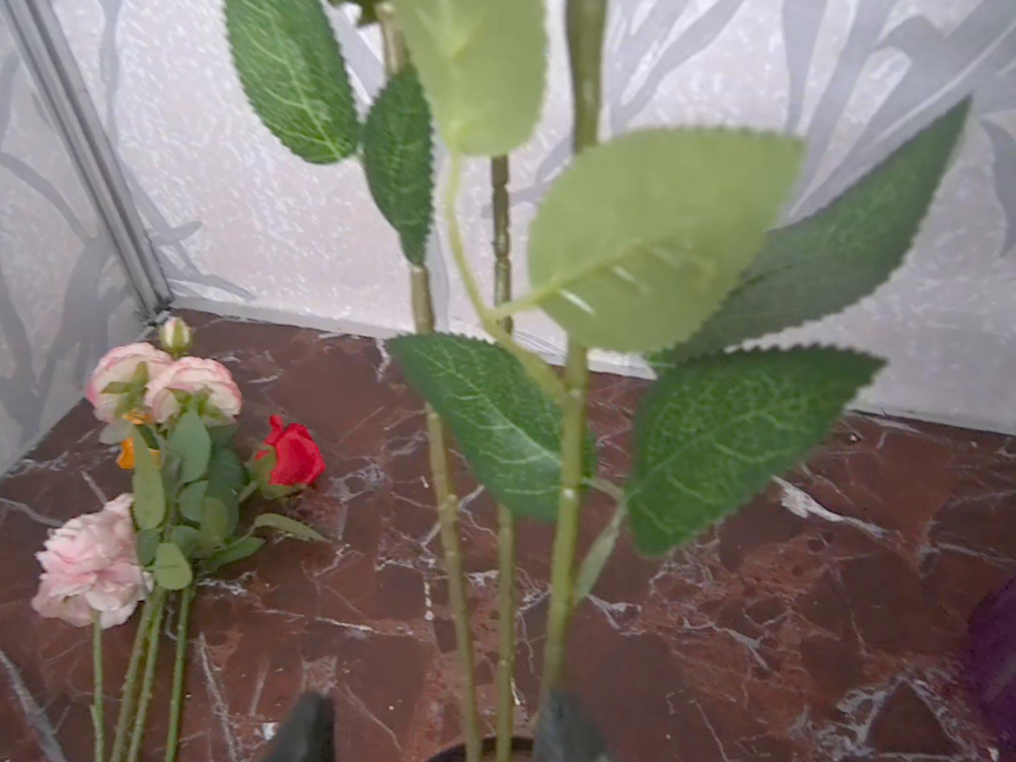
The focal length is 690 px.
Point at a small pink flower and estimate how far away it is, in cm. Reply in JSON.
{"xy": [199, 377], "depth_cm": 59.1}
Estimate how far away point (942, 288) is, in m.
0.509
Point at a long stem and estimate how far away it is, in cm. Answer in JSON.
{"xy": [178, 677], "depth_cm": 46.4}
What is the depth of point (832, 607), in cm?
43.8
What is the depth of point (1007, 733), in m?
0.365
